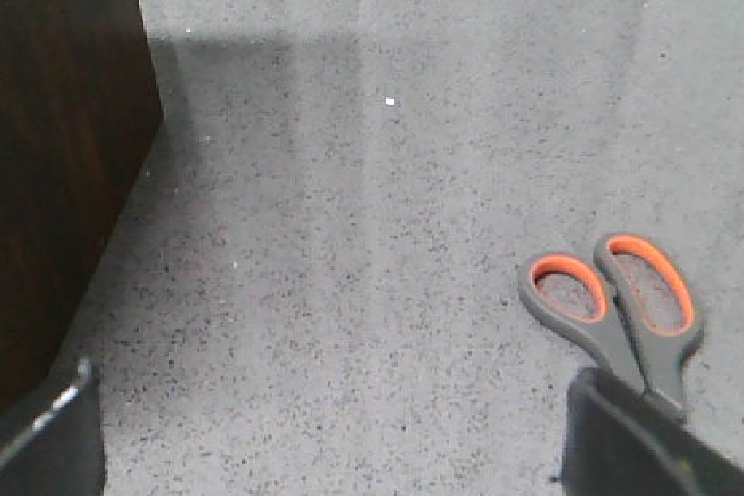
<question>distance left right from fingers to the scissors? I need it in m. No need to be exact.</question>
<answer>right 0.13 metres</answer>
